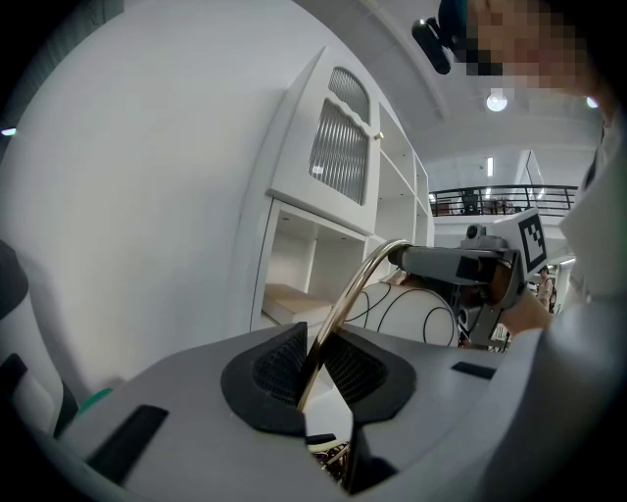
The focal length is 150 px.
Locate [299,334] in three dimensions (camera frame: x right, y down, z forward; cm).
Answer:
(-1.0, 5.6, 9.0)

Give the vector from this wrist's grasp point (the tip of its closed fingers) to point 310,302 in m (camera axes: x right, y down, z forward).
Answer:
(-0.019, 0.076, 0.247)

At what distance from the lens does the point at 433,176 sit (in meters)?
4.328

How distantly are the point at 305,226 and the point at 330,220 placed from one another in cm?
7.1

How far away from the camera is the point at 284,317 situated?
0.946 feet

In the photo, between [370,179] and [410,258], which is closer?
[410,258]

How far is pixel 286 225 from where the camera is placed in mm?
382

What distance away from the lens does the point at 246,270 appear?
0.741 feet

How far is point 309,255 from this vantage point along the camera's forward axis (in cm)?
57.5

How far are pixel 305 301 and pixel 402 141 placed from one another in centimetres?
95.0

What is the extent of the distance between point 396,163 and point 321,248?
73.6 centimetres

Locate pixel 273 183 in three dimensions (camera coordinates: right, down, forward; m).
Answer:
(-0.066, -0.108, 0.222)

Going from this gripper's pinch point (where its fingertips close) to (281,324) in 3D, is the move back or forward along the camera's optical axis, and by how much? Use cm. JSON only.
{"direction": "forward", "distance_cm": 18.0}

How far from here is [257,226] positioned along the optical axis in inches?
8.98

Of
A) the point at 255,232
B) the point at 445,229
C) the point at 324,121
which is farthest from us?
the point at 445,229

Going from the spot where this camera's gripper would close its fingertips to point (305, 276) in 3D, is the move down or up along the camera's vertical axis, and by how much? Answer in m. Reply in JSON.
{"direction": "down", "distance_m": 0.049}

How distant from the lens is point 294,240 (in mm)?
534

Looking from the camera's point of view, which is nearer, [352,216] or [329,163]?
[329,163]

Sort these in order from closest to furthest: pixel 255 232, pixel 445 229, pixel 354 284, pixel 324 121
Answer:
1. pixel 354 284
2. pixel 255 232
3. pixel 324 121
4. pixel 445 229

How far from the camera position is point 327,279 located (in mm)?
488

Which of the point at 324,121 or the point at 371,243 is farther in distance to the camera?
the point at 371,243

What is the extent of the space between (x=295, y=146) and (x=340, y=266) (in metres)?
0.343

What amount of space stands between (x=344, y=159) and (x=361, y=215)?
14.4cm

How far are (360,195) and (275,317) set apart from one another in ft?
1.171

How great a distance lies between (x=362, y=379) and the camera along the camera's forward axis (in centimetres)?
6.3

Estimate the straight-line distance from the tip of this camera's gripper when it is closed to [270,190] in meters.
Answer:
0.206

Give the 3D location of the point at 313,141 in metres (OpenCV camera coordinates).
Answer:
(-0.001, -0.226, 0.266)
